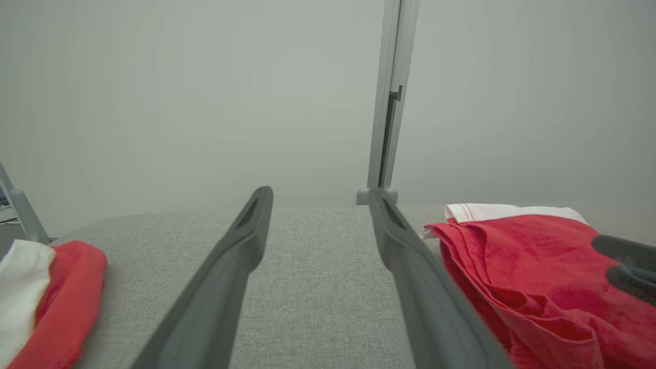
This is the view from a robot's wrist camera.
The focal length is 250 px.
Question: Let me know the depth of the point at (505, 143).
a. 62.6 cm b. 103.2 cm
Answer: a. 62.6 cm

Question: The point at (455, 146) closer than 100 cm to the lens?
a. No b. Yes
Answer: b. Yes

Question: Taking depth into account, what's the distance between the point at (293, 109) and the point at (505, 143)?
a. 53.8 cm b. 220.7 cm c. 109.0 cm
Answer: a. 53.8 cm

